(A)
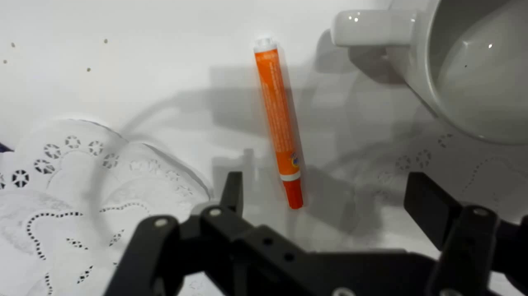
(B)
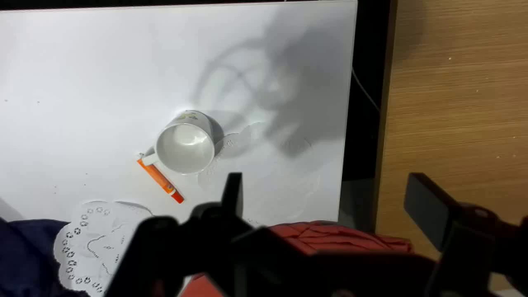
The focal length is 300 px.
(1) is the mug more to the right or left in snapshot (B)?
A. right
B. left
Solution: B
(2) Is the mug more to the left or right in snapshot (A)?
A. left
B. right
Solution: B
